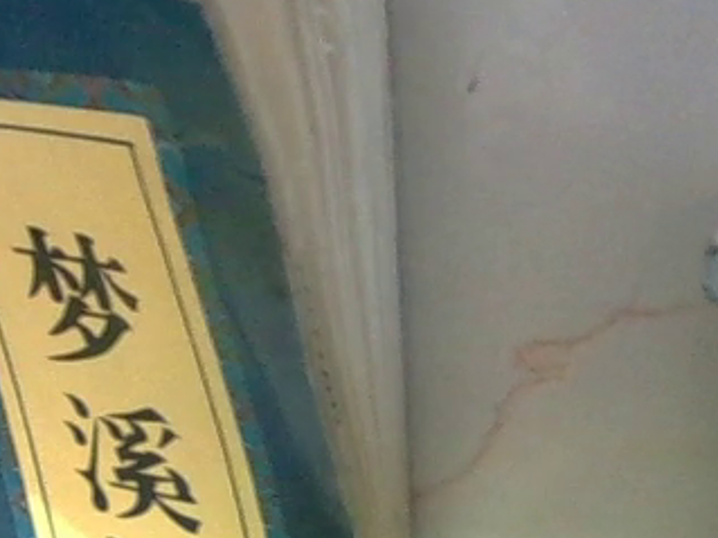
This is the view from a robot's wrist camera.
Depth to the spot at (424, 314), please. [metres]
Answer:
It's roughly 0.078 metres from the lens.
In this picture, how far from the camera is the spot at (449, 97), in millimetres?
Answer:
The camera is 71 millimetres from the spot at (449, 97).
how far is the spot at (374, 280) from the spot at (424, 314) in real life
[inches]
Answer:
Somewhere around 0.3 inches.
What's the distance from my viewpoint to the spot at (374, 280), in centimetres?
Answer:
I'd estimate 7.3 centimetres.
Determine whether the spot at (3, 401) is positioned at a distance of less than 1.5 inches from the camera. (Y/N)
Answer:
N
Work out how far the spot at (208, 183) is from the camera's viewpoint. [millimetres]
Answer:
The depth is 69 millimetres.
